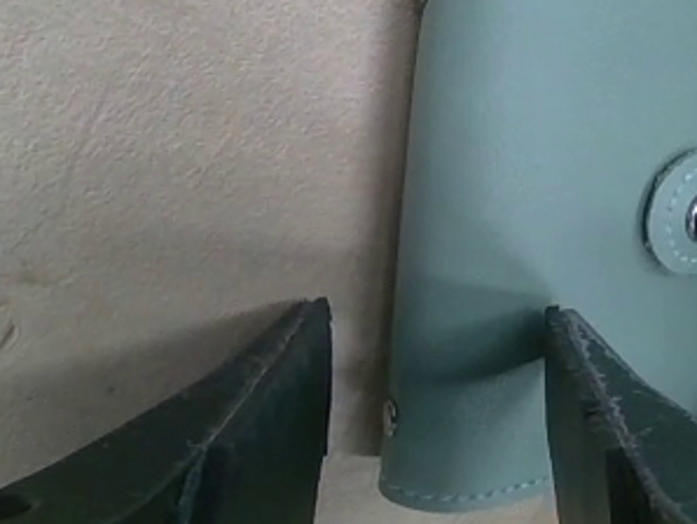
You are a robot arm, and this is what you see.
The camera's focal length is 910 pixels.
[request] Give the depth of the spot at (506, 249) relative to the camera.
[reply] about 5.6 in
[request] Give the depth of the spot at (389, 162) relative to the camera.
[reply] about 5.9 in
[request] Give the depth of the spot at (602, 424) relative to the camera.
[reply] about 3.6 in
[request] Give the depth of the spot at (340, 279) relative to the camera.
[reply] about 6.1 in
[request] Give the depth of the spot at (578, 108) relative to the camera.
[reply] about 5.4 in
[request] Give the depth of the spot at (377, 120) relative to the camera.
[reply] about 5.7 in
